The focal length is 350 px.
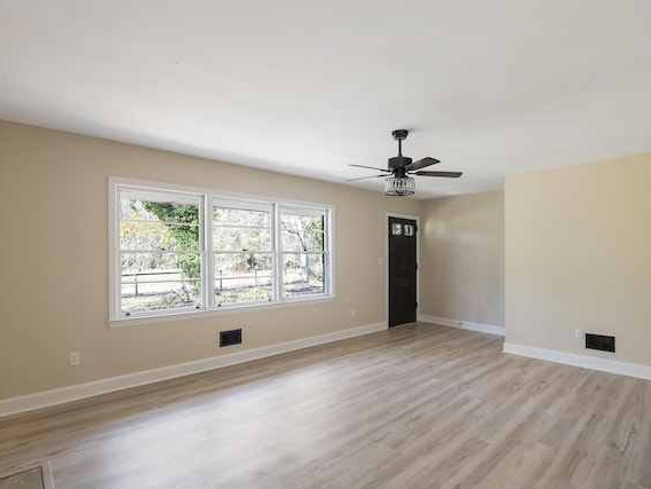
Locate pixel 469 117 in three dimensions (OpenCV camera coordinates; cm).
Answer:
(124, -109, 296)

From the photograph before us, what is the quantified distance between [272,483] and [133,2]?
2739mm

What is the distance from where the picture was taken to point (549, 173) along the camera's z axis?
462 cm

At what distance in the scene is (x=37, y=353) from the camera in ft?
11.0

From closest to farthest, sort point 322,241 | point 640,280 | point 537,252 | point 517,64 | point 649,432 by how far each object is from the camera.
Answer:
point 517,64 < point 649,432 < point 640,280 < point 537,252 < point 322,241

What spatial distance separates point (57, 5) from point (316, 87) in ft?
4.73

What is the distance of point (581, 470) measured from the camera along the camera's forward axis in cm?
225

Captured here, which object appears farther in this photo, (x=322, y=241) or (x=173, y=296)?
(x=322, y=241)

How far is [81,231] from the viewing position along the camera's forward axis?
11.9 feet

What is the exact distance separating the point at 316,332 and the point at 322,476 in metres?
3.28

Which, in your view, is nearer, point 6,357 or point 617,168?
point 6,357

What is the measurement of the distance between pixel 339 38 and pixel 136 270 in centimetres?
330

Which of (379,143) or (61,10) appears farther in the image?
(379,143)

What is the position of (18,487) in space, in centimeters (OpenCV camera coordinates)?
(-90, 71, 107)

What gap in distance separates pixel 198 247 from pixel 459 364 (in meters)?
3.62

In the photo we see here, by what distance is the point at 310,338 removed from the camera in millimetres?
5437

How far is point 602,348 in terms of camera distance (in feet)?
13.7

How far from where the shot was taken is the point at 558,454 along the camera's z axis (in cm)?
244

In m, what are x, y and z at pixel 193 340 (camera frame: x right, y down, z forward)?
(-1.58, 1.16, 4.31)

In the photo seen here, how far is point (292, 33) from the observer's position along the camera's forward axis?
6.26ft

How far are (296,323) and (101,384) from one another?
8.10 feet

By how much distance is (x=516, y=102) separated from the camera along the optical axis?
266cm

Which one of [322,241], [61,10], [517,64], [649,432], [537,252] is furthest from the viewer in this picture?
[322,241]
